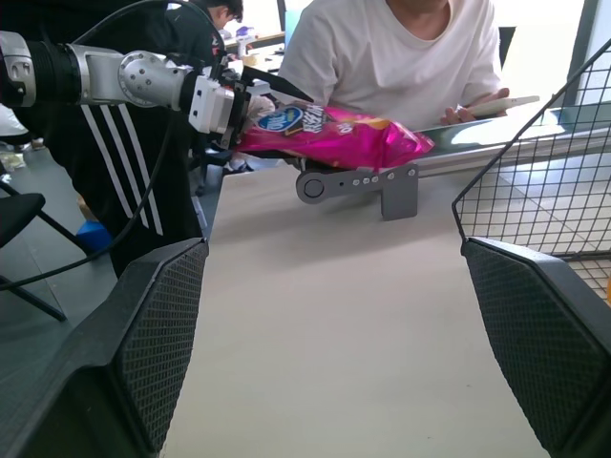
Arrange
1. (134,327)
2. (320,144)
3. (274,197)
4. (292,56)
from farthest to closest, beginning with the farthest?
(292,56), (274,197), (320,144), (134,327)

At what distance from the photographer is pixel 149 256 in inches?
3.17

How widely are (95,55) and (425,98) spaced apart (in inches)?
26.32

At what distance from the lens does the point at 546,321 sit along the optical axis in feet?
0.222

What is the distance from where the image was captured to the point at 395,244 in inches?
15.23

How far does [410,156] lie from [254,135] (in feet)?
0.540

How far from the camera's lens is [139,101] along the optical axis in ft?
1.297

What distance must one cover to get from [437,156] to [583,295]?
387 millimetres

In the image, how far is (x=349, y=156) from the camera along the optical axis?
1.289 feet

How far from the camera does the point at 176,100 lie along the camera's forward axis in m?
0.383

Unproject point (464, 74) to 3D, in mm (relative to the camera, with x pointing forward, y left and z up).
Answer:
(828, -359, 340)

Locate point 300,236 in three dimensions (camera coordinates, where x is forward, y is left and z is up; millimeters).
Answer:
(431, 2, -9)

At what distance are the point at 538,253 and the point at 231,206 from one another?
51.2 centimetres

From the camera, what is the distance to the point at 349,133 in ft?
1.255

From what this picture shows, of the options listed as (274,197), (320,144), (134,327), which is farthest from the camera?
(274,197)

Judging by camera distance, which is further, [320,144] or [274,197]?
[274,197]

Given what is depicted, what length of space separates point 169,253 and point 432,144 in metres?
0.382

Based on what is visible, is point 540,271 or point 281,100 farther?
point 281,100

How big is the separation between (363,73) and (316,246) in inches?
19.98

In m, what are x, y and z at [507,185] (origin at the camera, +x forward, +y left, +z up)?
(0.452, -0.248, 0.052)

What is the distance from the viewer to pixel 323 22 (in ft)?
2.374

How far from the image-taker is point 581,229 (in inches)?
13.92

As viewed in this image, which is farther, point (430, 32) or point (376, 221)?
point (430, 32)
